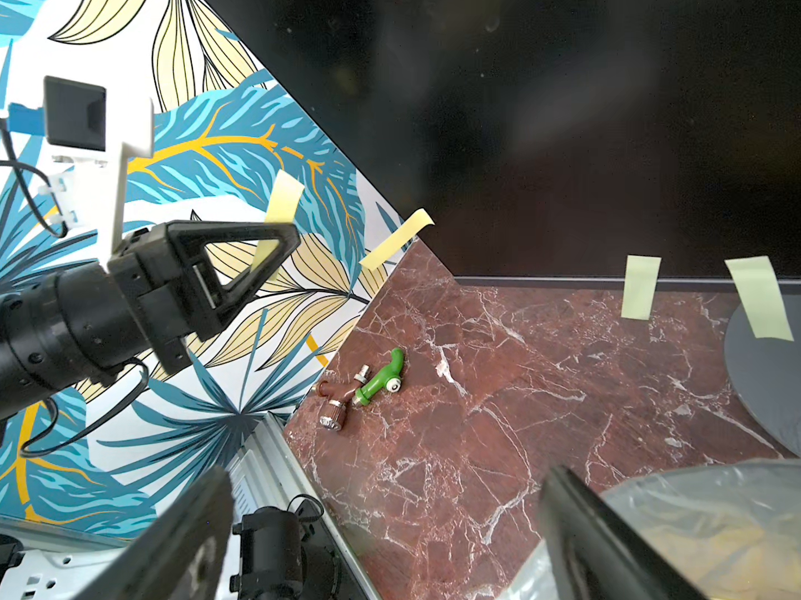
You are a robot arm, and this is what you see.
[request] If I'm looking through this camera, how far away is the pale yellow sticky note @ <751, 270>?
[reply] 23.3 cm.
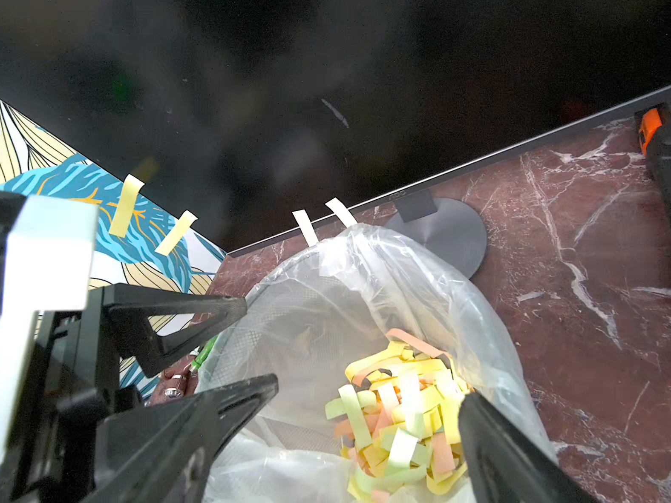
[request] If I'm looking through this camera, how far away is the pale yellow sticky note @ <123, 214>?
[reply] 36.3 cm.
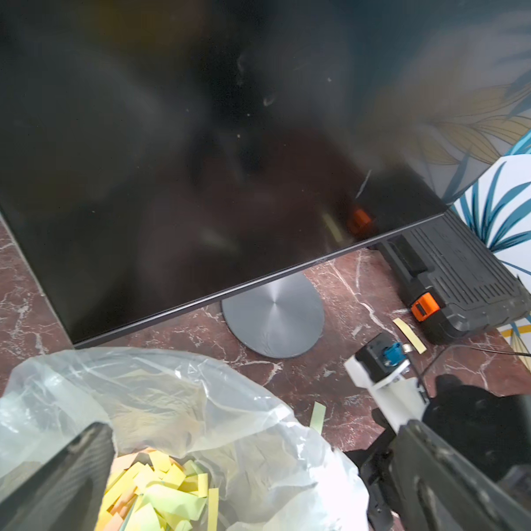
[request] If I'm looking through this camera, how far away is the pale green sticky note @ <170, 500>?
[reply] 31.2 cm.
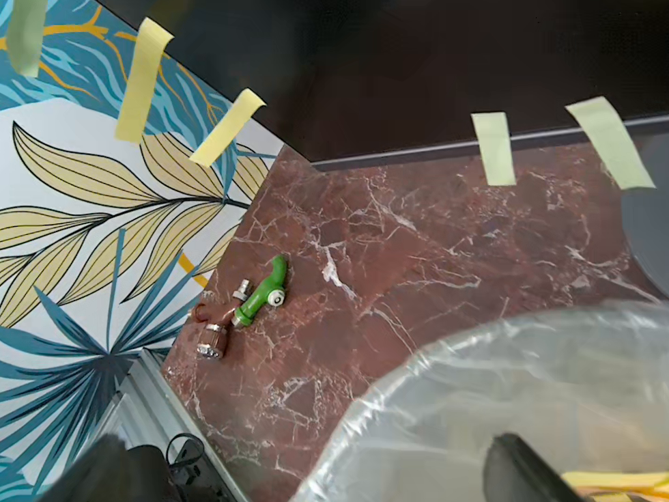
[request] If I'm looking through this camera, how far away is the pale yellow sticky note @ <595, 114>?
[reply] 25.7 cm.
